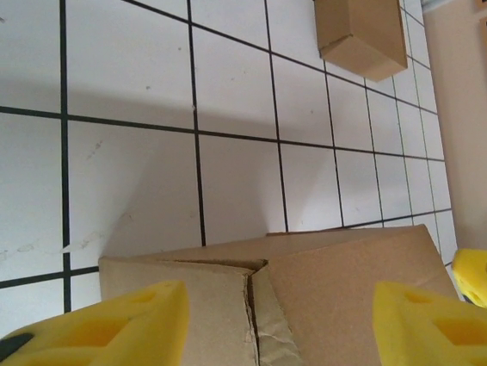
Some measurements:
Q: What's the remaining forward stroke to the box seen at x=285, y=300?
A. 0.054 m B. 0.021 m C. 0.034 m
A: B.
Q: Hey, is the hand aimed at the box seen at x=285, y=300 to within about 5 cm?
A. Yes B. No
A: A.
